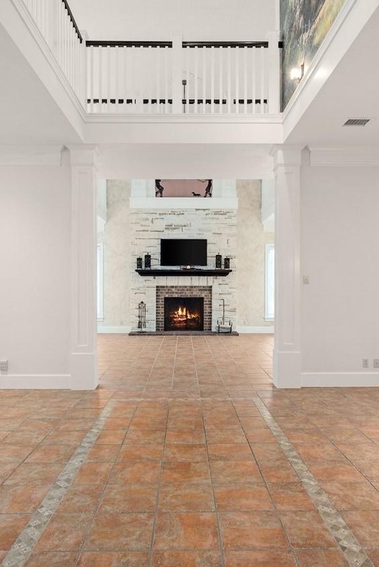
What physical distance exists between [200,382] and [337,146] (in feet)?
10.8

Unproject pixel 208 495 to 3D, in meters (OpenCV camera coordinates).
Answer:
(0.11, 1.25, 2.44)

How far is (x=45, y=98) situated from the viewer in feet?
11.4

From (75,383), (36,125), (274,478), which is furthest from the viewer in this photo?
(75,383)

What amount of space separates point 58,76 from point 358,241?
3.72m

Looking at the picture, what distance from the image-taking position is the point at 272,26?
21.5 ft

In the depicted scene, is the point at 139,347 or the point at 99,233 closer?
the point at 139,347

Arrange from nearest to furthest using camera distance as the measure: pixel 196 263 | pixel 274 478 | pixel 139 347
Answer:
pixel 274 478 → pixel 139 347 → pixel 196 263

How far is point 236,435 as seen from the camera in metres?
3.42

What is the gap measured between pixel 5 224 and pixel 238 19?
4.63 meters

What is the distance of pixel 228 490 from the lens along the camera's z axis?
8.20ft

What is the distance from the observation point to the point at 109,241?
10.9 meters

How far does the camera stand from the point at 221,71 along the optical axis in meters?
4.87

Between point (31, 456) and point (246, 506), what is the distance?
162cm

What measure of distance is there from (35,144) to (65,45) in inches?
45.2

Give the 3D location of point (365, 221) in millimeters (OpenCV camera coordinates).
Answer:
(2127, -745, 5091)

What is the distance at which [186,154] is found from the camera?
17.0ft

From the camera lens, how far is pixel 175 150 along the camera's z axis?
16.5ft

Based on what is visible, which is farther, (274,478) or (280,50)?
(280,50)

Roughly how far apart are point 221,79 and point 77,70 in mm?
1602

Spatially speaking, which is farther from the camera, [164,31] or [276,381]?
[164,31]

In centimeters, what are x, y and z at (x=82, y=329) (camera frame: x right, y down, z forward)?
(-125, 54, 490)

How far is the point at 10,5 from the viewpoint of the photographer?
8.34 feet
